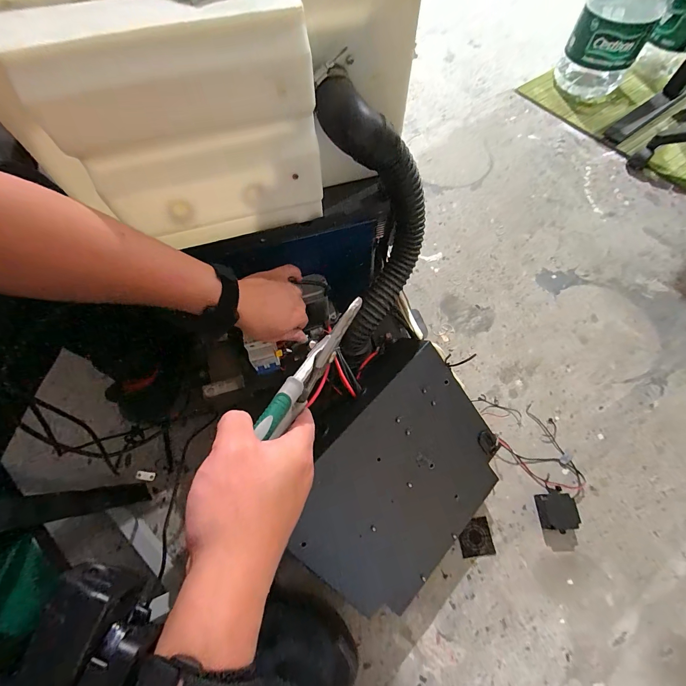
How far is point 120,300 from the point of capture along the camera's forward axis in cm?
27.9

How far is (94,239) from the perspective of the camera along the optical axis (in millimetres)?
243

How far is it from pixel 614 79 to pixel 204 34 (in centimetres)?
152.2

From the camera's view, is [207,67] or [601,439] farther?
[601,439]

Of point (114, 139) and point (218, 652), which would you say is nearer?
point (218, 652)

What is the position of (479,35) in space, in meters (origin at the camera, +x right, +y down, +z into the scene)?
(0.555, -1.250, 1.354)

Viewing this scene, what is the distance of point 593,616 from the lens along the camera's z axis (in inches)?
22.05

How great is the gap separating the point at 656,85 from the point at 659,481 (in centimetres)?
136.8

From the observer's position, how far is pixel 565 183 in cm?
99.3

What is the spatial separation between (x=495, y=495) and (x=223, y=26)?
76.4cm

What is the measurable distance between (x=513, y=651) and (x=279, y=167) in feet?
2.60

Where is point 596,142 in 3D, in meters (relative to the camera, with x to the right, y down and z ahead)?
(0.809, -0.639, 1.062)

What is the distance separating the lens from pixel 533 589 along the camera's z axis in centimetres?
57.7

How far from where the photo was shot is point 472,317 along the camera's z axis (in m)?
0.81

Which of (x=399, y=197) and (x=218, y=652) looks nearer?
(x=218, y=652)

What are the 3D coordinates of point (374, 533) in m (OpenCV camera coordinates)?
(0.045, 0.273, 0.476)

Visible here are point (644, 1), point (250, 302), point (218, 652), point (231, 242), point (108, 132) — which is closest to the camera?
point (218, 652)

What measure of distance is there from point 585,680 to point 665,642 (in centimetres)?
15.0

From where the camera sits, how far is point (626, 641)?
1.791 feet

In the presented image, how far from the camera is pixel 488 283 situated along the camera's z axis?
849 millimetres

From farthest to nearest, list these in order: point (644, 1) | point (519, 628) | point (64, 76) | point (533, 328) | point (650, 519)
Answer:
point (644, 1) → point (533, 328) → point (650, 519) → point (519, 628) → point (64, 76)

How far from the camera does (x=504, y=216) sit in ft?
3.08

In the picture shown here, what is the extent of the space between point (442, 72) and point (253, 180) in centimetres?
131.2
